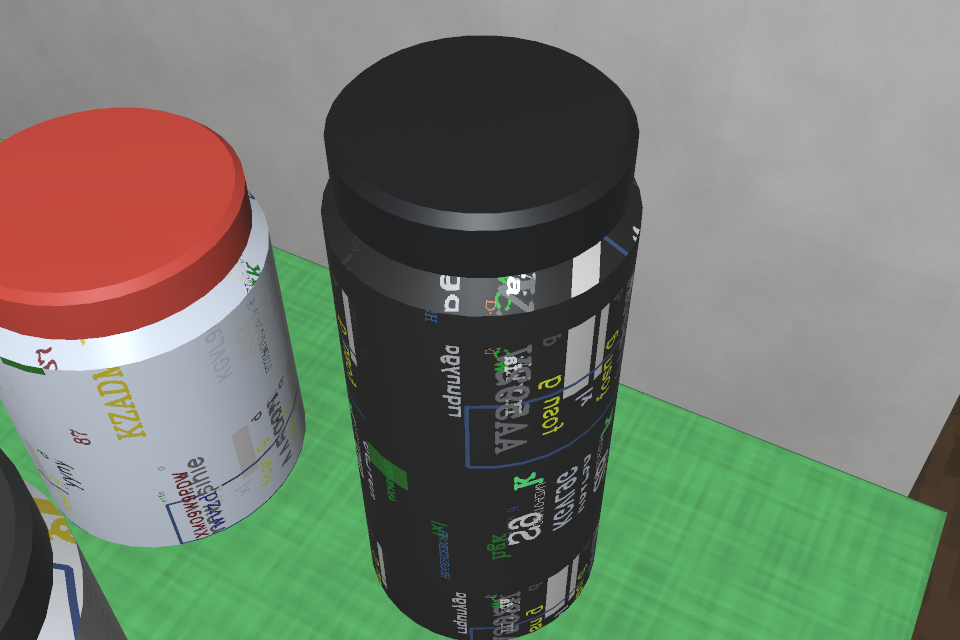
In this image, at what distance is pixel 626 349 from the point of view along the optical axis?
0.63 m

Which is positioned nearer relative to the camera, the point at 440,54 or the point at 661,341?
the point at 440,54

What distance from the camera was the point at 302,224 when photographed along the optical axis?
0.70 meters

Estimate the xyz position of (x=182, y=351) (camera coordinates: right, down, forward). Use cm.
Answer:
(-6.9, 0.7, 25.1)

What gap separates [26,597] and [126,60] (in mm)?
573

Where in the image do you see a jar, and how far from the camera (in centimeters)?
(482, 319), 19.0 centimeters

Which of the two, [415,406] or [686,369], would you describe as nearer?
[415,406]

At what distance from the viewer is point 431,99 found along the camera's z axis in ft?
0.66

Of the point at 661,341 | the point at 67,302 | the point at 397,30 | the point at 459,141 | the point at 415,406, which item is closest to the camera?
the point at 459,141

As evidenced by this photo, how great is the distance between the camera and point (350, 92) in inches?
7.93

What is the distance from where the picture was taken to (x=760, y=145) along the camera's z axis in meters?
0.49

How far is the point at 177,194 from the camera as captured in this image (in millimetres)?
255

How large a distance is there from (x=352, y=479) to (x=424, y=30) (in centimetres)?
29.2

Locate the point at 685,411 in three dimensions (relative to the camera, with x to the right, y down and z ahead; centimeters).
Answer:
(6.5, 2.9, 33.9)

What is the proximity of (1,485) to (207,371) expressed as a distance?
9.0cm

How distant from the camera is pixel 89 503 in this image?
287mm

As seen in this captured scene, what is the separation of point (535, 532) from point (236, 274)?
0.309ft

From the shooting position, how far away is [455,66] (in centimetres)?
20.7
